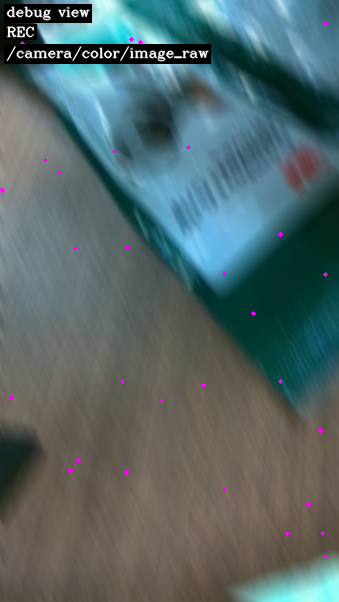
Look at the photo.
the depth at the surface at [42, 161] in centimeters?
20.0 centimeters or so.

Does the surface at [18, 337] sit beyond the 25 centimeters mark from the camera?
No.

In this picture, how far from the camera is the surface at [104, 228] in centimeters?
The depth is 17.9 centimeters.

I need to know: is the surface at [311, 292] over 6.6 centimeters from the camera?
Yes.

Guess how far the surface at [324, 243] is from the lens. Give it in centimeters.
14.5 centimeters.

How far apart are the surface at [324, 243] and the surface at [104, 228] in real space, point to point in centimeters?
approx 7.9 centimeters

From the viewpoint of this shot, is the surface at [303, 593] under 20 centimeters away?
Yes.

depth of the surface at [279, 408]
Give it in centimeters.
Depth: 14.1 centimeters.

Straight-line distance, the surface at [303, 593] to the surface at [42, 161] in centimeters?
I get 17.0 centimeters.

